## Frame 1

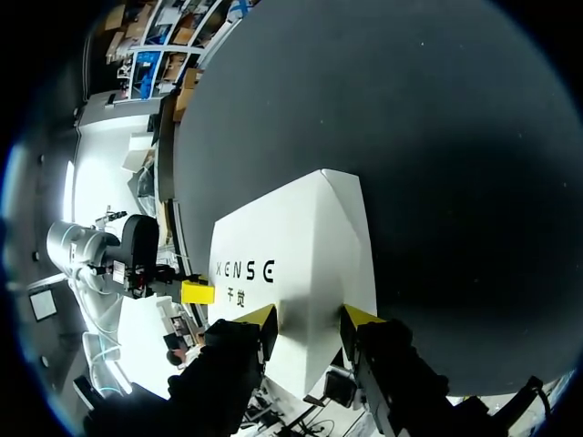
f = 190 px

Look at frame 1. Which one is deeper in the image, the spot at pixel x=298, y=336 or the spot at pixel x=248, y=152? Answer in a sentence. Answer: The spot at pixel x=248, y=152 sits farther back.
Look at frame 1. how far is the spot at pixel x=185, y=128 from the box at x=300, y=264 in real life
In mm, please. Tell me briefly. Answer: Close to 713mm.
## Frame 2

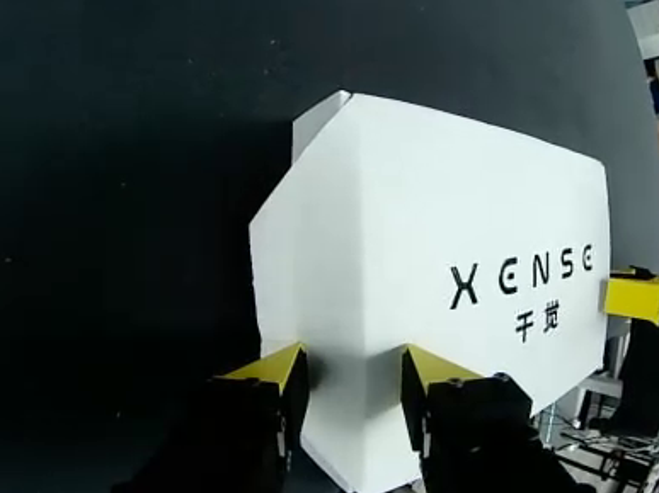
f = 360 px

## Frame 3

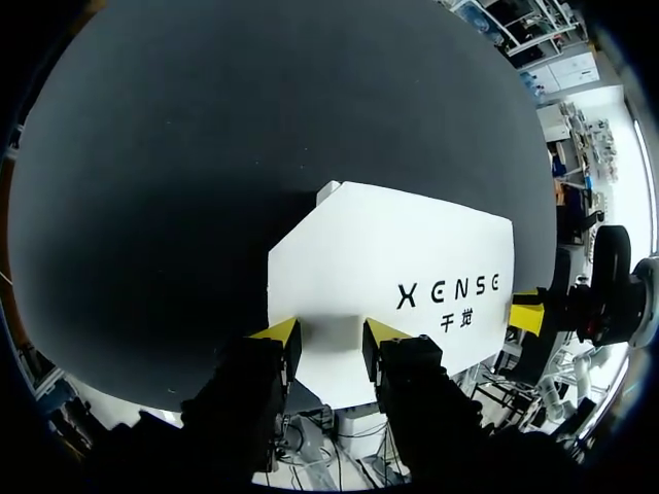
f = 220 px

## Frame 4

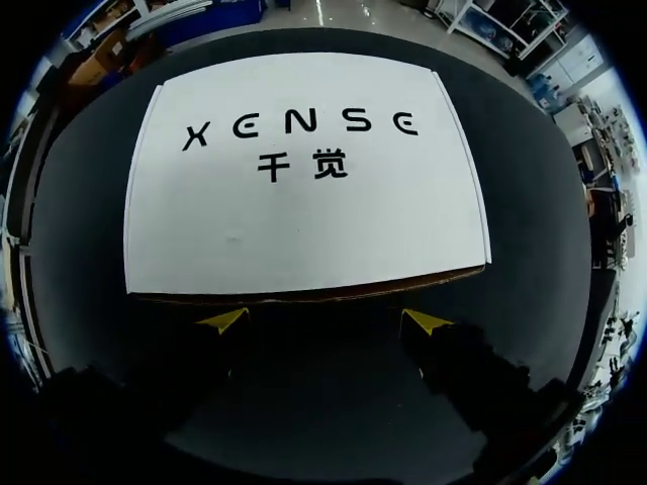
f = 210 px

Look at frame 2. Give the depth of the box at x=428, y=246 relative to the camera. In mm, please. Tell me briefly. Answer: About 118mm from the camera.
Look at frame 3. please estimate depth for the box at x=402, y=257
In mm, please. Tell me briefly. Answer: Depth: 126mm.
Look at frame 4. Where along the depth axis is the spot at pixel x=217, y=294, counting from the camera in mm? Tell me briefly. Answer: About 73mm from the camera.
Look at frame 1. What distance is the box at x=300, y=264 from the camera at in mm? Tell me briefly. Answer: 118mm, roughly.
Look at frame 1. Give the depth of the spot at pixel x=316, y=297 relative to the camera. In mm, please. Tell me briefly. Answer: Roughly 111mm.
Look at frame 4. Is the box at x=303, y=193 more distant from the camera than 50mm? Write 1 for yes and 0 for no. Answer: 1
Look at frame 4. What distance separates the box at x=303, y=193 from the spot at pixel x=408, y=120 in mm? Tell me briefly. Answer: Approximately 66mm.
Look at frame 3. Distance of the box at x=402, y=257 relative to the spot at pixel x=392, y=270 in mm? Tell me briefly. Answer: roughly 10mm
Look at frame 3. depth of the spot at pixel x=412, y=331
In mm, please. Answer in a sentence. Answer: It's about 128mm away.
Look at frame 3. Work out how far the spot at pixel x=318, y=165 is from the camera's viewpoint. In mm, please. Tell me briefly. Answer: Roughly 147mm.
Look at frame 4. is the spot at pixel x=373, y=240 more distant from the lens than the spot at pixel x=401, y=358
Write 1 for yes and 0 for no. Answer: 0
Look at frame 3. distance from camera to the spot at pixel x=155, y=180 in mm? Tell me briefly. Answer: Roughly 111mm.
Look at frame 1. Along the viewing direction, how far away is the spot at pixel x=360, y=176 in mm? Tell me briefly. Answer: Approximately 135mm.
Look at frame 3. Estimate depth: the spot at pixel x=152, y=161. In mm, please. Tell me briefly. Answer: 108mm, roughly.
